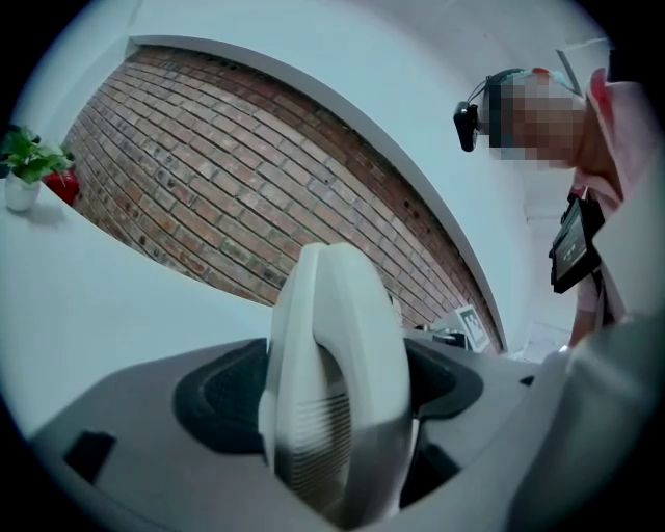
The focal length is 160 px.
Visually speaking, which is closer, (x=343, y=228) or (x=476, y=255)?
(x=343, y=228)

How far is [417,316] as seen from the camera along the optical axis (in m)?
0.757

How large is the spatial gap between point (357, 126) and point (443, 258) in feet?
2.534

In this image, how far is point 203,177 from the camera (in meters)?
0.407

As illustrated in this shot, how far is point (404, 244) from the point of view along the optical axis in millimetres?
674

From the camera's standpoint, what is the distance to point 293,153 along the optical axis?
1.606 ft

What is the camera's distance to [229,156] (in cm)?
42.4

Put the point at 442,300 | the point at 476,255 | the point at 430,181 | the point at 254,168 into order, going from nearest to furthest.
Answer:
the point at 254,168 → the point at 430,181 → the point at 476,255 → the point at 442,300

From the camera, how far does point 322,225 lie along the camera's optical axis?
21.72 inches

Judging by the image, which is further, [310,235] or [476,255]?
[476,255]

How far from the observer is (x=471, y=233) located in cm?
63.8

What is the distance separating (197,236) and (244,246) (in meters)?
0.172

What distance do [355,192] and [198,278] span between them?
653mm

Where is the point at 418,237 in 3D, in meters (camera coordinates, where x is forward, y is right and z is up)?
(0.696, 0.408, 0.131)

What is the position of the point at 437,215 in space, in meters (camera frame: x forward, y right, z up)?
(0.649, 0.497, 0.234)

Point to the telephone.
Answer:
[338,400]

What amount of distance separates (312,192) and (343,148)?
0.237 m

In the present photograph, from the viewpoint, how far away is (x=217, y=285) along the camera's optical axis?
464 millimetres
